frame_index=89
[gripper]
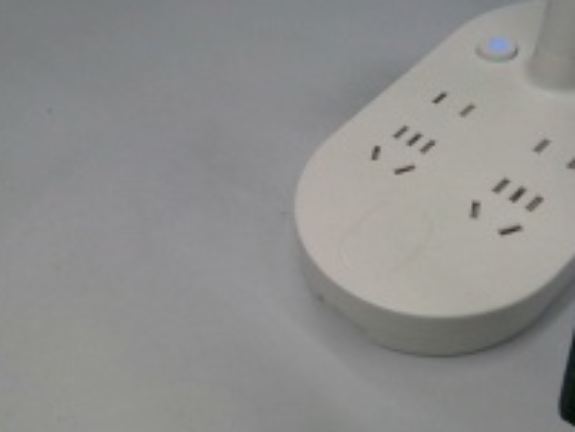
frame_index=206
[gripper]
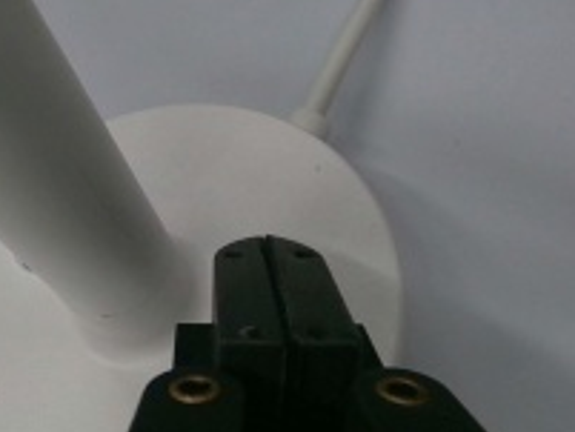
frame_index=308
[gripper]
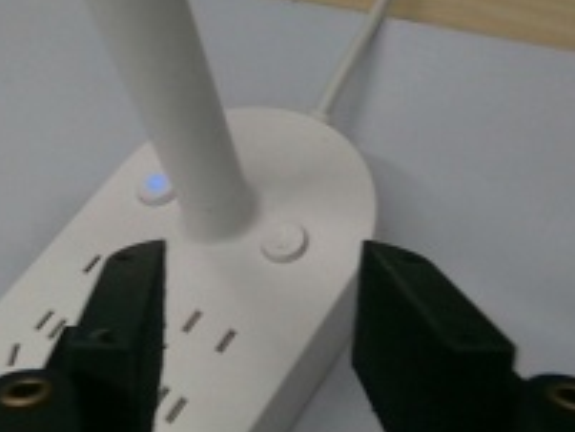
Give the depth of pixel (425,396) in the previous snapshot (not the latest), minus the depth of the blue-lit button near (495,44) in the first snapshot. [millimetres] -205
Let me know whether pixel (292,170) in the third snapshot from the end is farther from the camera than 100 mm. yep
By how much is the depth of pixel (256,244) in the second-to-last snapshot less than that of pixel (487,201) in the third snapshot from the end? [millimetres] 132
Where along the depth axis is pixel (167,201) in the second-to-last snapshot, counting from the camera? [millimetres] 132
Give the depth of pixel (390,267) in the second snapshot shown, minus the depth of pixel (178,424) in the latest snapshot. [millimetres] -45
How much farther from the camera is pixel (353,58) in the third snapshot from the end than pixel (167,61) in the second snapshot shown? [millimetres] 133
